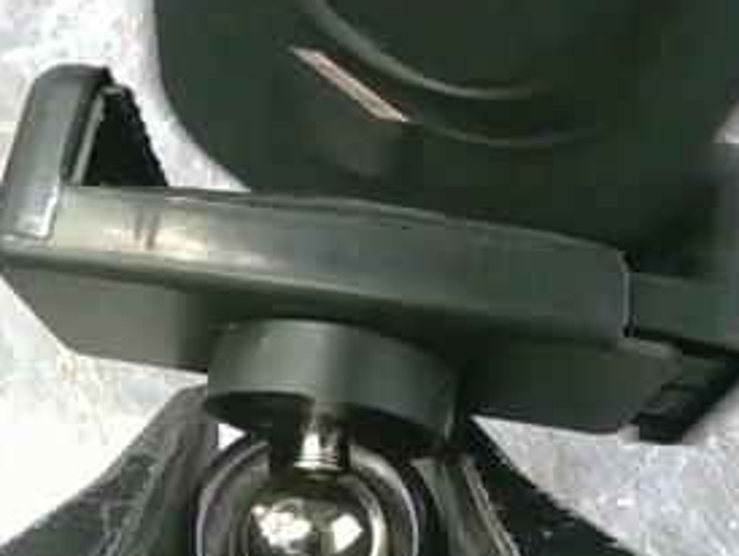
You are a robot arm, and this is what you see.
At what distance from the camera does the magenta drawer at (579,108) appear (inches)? No magenta drawer visible.
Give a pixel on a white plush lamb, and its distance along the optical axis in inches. Not visible.
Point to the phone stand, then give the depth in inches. (365,300), 4.0 inches
